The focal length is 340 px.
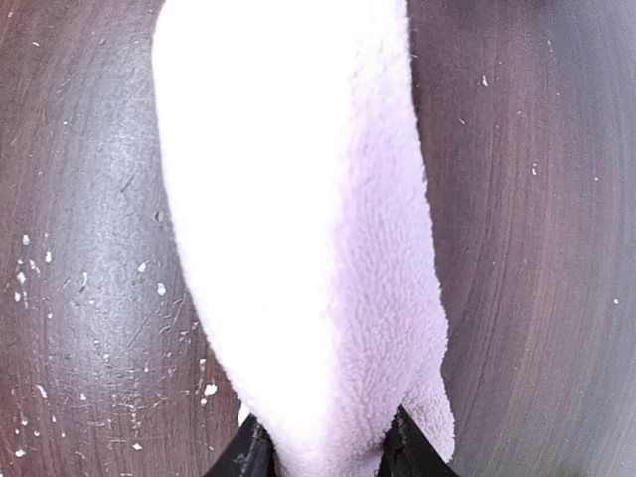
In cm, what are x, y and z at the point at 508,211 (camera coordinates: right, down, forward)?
(7.9, -1.1, 13.0)

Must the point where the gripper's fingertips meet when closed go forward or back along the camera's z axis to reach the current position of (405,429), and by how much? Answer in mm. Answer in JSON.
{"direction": "back", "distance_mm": 21}

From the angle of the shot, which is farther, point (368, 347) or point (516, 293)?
point (516, 293)

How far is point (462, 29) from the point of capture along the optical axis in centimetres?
12.5

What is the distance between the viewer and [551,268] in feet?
0.45

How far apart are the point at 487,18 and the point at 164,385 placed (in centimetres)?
21.4

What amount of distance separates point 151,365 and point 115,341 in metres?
0.02

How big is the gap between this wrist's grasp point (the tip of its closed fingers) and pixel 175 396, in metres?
0.06

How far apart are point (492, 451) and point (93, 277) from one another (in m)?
0.20

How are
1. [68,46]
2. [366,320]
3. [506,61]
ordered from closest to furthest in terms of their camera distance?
1. [366,320]
2. [68,46]
3. [506,61]

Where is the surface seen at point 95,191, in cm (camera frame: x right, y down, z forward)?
(-8.0, -1.6, 9.9)

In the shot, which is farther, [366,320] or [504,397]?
[504,397]

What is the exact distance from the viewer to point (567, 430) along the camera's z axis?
146mm

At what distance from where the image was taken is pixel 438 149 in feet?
0.40

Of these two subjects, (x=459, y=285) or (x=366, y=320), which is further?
(x=459, y=285)

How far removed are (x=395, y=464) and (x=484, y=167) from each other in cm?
11.4

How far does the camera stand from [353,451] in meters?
0.06

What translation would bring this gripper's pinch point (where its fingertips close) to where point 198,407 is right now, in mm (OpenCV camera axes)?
(-47, 8, 15)

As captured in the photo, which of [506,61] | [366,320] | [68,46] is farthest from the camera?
[506,61]

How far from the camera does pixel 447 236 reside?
4.87 inches

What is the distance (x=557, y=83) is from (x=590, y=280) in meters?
0.11

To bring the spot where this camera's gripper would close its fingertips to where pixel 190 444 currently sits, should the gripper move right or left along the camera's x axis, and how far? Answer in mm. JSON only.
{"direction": "left", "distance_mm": 53}

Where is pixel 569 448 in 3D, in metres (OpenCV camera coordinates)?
(0.162, 0.139, 0.148)

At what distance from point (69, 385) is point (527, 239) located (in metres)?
0.20

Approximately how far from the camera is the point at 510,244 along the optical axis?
13.0 centimetres

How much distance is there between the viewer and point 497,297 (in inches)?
5.09

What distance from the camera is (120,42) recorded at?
0.10 meters
